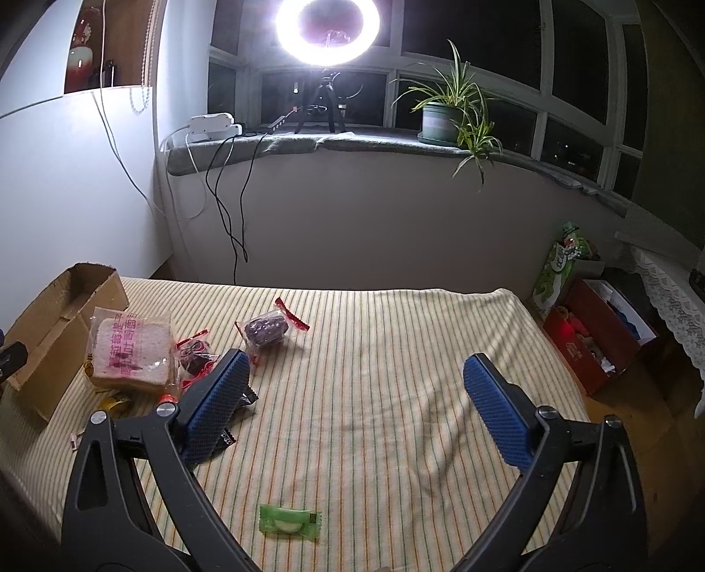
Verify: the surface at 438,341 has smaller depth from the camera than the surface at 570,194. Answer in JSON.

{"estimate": true}

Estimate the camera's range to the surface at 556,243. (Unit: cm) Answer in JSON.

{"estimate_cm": 66.9}

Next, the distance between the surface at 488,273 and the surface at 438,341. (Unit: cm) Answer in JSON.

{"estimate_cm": 53.6}

